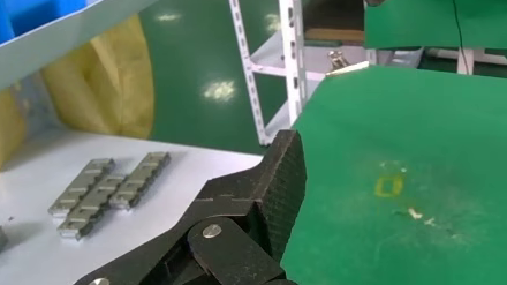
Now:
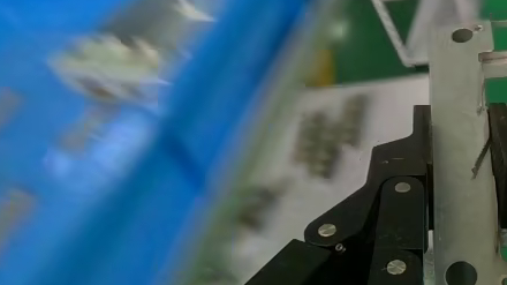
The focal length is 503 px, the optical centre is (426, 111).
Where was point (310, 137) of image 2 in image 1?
[85, 184]
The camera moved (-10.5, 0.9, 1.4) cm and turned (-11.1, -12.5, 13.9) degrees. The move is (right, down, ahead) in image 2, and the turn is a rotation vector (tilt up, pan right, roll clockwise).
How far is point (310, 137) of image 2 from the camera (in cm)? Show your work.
Same point in image 1: (85, 184)
Lens distortion: small
With the camera's turn undone = (85, 184) rotated by (11.1, 12.5, -13.9) degrees = (243, 142)
Shift in x = 243 − 310 = -67 px
Pixels from centre = 243 − 426 = -183 px
Depth = (focal length × move right − pixels from centre × move ahead) ÷ shift = (503 × (-10.5) − (-183) × 1.4) ÷ (-67) = (-5281.5 − (-256.2)) ÷ (-67) = -5025.3 ÷ (-67) = 75.0 cm
